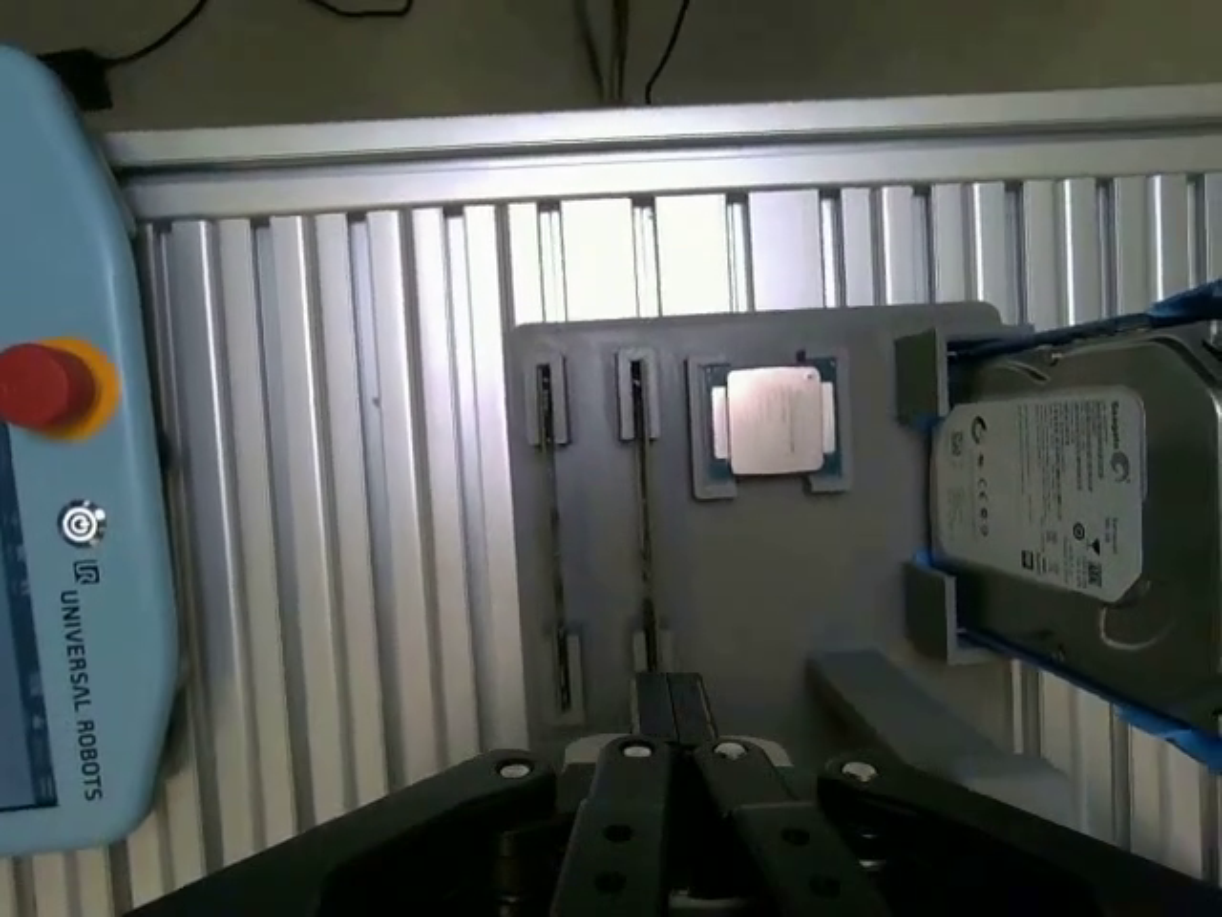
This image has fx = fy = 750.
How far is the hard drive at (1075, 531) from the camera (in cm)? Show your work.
Physical size ≈ 10.2 cm
Edges: (1075, 341), (1075, 679)
Size in the image = 679 − 341 = 338 px
Distance from the camera = focal length × physical size / size in the image = 750 × 10.2 / 338 = 22.6 cm
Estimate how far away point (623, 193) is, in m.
0.32
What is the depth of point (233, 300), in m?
0.31
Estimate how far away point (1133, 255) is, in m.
0.32
